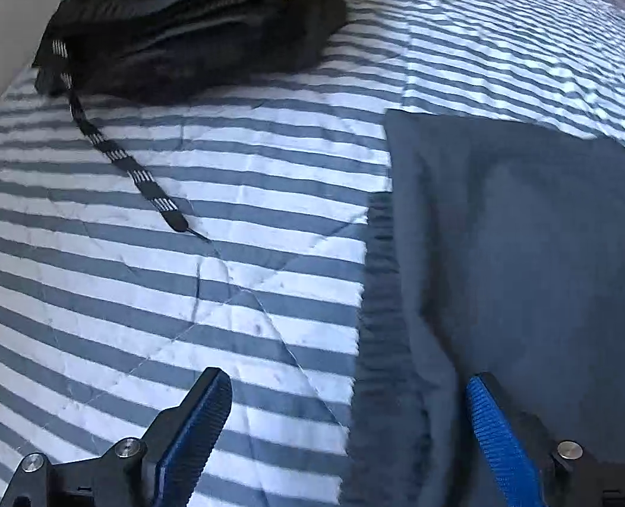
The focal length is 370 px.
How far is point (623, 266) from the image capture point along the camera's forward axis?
0.509ft

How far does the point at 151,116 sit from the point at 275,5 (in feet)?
0.43

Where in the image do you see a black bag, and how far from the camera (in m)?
(204, 0), 0.215 m

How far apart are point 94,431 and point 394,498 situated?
0.523 feet

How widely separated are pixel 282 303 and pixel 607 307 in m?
0.18

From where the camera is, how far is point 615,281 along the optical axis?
152 mm

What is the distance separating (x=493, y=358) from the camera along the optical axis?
0.496 feet

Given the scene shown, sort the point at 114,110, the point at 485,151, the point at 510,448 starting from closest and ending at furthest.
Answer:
the point at 510,448 → the point at 485,151 → the point at 114,110

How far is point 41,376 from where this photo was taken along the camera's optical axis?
17.4 cm

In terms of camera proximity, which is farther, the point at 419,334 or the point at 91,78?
the point at 91,78

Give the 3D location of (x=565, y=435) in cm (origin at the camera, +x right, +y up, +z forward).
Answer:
(11.4, -8.4, 12.4)

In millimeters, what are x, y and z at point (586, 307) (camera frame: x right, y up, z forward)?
(139, -27, 149)

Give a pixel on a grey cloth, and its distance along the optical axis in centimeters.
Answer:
[572, 297], 15.3 centimeters

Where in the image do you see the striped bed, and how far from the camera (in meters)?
[109,285], 0.201 meters

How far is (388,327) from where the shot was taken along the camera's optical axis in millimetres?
175

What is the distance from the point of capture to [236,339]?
18.4cm

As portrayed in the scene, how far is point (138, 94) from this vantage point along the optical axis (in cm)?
26.5

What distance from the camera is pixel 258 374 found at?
0.17 meters

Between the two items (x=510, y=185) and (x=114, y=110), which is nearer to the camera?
(x=510, y=185)

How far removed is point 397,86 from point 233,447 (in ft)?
0.91
